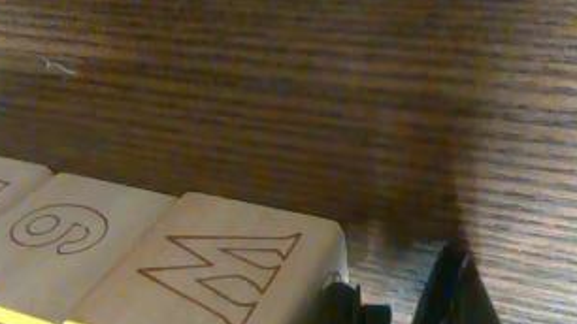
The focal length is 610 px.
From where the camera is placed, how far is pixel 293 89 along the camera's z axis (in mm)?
91

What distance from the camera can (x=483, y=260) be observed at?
9.3 centimetres

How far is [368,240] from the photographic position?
0.101 meters

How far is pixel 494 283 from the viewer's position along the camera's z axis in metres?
0.095

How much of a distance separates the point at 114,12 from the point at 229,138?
1.06 inches

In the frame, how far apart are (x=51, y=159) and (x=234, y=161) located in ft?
0.141

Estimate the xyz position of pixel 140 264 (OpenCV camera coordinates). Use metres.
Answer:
(-0.022, 0.015, 0.099)

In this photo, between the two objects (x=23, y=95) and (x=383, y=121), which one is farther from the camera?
(x=23, y=95)

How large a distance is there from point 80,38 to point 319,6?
45mm

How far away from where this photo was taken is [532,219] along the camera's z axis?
0.085 metres

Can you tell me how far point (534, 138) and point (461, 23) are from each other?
0.019m

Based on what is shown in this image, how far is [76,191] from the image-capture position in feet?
0.393

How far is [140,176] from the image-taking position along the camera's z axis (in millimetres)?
117

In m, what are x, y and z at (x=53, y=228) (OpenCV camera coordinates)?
(-0.040, 0.011, 0.112)

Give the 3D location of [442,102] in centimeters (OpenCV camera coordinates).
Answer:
(2.1, -0.8, 8.1)

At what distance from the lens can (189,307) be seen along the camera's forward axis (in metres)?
0.092

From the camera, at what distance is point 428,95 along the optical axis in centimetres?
8.1

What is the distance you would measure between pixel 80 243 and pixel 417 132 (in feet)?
0.195

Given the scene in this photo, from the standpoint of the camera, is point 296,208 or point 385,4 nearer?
point 385,4

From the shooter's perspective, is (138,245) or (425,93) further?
(138,245)
